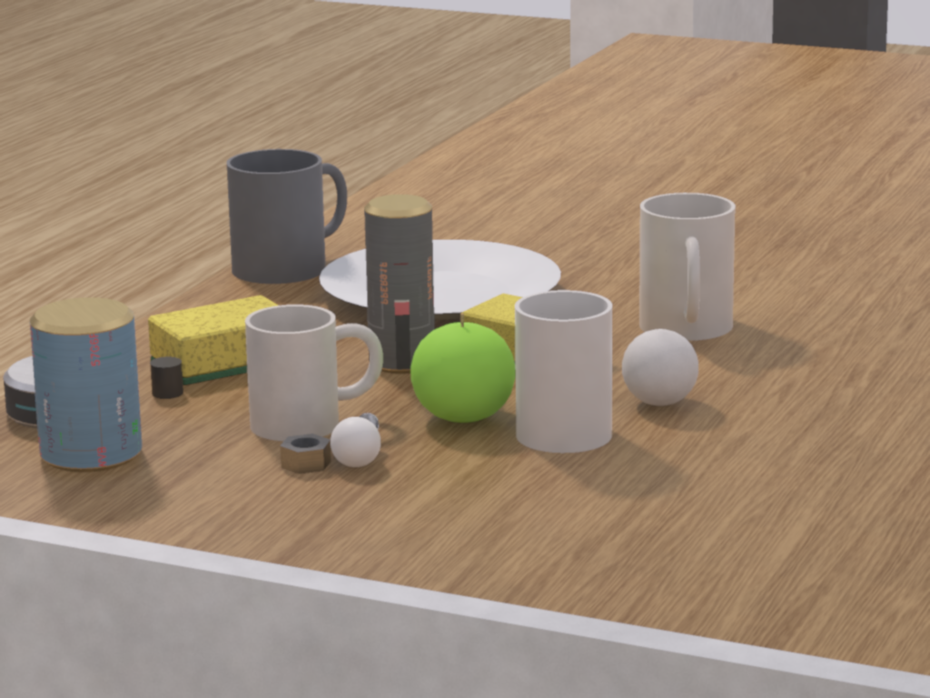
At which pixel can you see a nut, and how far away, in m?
[305,453], 1.817 m

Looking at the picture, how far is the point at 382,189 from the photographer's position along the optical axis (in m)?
2.522

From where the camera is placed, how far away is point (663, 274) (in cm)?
206.9

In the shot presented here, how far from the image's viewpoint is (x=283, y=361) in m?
1.861

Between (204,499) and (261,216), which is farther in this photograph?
(261,216)

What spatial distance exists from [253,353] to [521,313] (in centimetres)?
20.1

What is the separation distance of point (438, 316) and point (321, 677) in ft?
2.866

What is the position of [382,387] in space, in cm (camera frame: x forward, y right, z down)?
(198.7, -6.4, 3.0)

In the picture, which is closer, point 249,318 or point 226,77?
point 249,318

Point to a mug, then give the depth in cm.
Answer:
(563,371), 183.1 cm

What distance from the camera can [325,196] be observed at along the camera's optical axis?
5224 mm

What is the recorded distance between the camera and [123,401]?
182.4 centimetres

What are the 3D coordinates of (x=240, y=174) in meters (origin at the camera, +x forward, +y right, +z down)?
(2.218, -0.195, -0.152)

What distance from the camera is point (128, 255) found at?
4.859 m

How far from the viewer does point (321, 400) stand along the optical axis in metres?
1.881

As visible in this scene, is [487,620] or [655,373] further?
[655,373]

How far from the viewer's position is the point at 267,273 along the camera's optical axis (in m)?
2.237

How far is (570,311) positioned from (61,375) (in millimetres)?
375

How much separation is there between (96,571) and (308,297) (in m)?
0.900
